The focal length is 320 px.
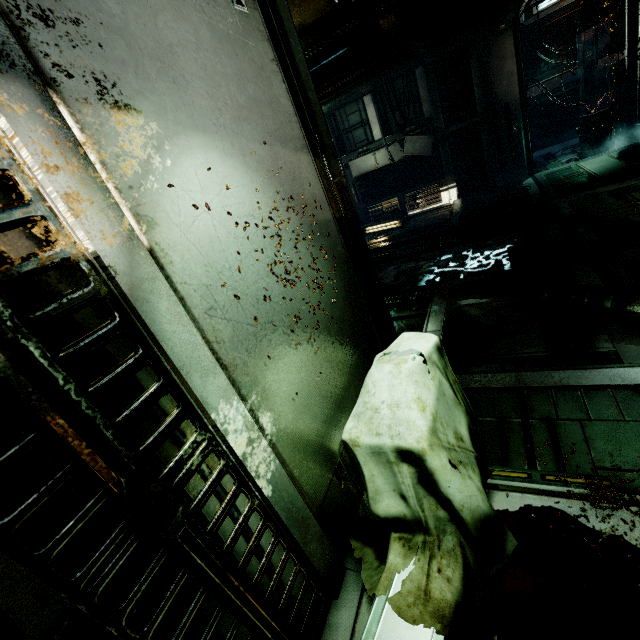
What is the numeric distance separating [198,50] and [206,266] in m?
1.02

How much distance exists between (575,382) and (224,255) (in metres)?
2.67

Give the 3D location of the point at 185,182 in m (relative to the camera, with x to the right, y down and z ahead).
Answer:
(-0.55, -0.56, 1.31)

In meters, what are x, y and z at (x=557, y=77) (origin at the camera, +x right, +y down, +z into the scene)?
(8.71, -8.89, 11.73)

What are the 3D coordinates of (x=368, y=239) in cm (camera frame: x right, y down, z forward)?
(177, -294, 1167)

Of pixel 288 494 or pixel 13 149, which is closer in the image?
pixel 13 149

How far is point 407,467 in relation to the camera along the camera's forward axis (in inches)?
60.5

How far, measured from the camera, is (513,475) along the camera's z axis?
2.00 metres

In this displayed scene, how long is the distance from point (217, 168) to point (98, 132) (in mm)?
509

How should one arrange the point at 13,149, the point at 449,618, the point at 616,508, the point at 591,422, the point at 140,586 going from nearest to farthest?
1. the point at 13,149
2. the point at 140,586
3. the point at 449,618
4. the point at 616,508
5. the point at 591,422

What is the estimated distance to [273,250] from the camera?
5.76 ft

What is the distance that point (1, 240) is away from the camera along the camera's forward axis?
80 cm

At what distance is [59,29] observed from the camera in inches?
38.5

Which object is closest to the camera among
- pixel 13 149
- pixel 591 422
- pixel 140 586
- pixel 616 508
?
pixel 13 149

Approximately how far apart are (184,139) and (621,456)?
2.85 m

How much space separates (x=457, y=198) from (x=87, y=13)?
12.3 meters

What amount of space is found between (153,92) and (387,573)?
2.31 metres

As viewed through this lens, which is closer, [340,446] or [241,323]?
[241,323]

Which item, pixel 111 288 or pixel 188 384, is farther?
pixel 188 384

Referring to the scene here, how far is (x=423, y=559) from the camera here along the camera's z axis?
149cm

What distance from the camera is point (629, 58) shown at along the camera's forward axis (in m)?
10.9

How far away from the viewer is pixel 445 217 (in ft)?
34.2

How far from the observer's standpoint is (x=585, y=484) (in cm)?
180
